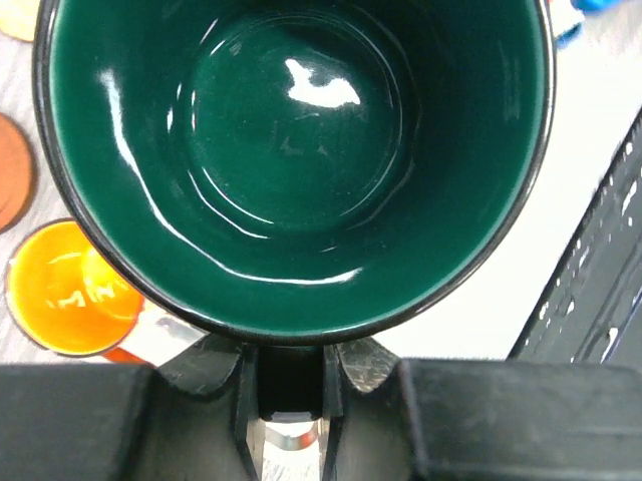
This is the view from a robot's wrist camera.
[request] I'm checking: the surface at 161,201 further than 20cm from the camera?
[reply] no
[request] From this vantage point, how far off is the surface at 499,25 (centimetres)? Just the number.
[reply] 9.3
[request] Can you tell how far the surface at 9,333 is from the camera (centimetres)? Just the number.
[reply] 34.6
